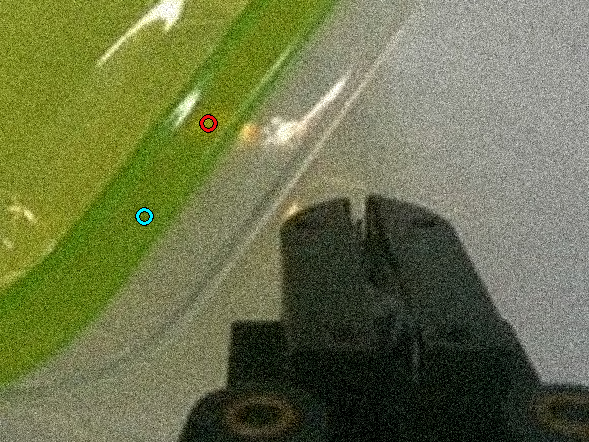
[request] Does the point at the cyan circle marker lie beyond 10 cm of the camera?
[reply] Yes.
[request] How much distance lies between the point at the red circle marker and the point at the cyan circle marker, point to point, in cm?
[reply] Roughly 2.0 cm.
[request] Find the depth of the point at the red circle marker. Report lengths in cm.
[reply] Roughly 15.5 cm from the viewpoint.
